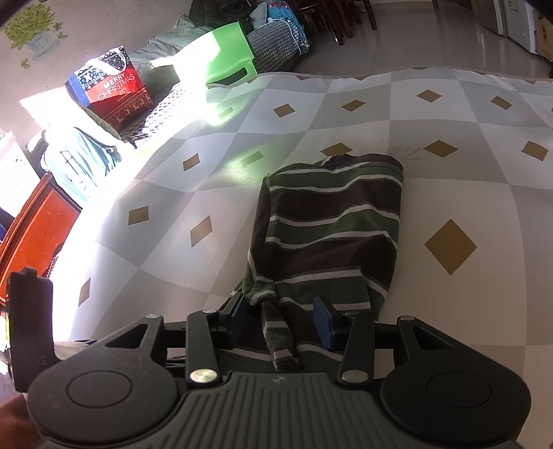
[request] Calculate the distance from point (337,57) to point (472,185). Report lengths in inches. No need to be exact. Tell me briefly.
[reply] The 3D distance between point (337,57) and point (472,185) comes to 67 inches.
[request] Point (69,277) or point (298,57), which one's closer? Tell me briefly.
[reply] Out of point (298,57) and point (69,277), closest to the camera is point (69,277).
[request] Does point (369,347) lie beyond 1 inch of the camera?
[reply] yes
[request] Estimate the camera's range to point (472,185). Report lengths in inches. No need to be exact. Tell me briefly.
[reply] Point (472,185) sits 9 inches from the camera.
[request] Taking depth into account, what's the distance between point (69,277) and point (298,57) (inches)? No need to be exact. Tell me briefly.
[reply] The distance from point (69,277) to point (298,57) is 71 inches.
